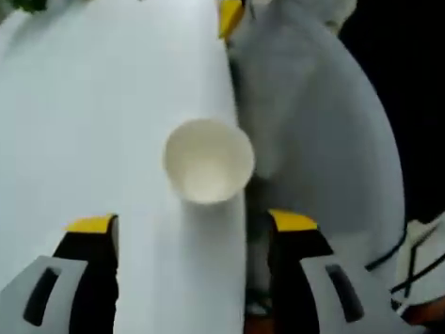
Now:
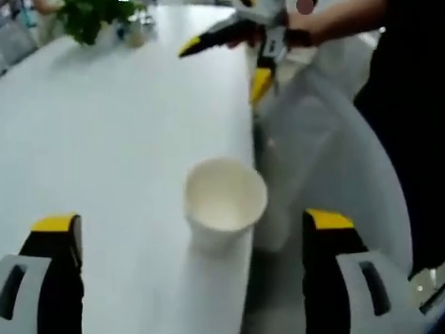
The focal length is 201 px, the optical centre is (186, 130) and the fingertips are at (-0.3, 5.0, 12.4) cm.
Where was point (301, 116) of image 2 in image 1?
[278, 45]
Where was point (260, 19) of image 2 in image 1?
out of view
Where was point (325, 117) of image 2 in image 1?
[304, 48]
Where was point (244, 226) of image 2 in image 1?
[233, 193]
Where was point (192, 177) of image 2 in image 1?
[171, 147]
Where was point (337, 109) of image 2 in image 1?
[318, 41]
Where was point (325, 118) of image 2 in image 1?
[305, 49]
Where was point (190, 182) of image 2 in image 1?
[170, 154]
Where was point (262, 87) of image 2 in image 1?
[232, 17]
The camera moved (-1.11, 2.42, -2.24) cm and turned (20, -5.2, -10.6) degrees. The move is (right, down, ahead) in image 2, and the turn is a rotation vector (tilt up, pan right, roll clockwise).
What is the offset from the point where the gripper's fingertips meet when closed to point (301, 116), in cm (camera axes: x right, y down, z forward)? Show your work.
Match in image 1: (278, 45)
Lens distortion: too large to triangulate
Estimated depth ≈ 28.9 cm
Right of the camera ≈ 18.8 cm
Down from the camera ≈ -2.3 cm
Offset = (right, down, depth) - fingertips = (18.8, -2.3, 28.9) - (-0.3, 5.0, 12.4) = (19.1, -7.3, 16.5) cm
Would closing now pinch that exact spot? no
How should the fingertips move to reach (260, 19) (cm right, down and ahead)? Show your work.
Match in image 1: out of view, so can't triangulate
Estimated depth ≈ 24.6 cm
Right of the camera ≈ 10.7 cm
Down from the camera ≈ -16.2 cm
Offset = (right, down, depth) - fingertips = (10.7, -16.2, 24.6) - (-0.3, 5.0, 12.4) = (11.0, -21.2, 12.2) cm
Would closing now pinch that exact spot? no
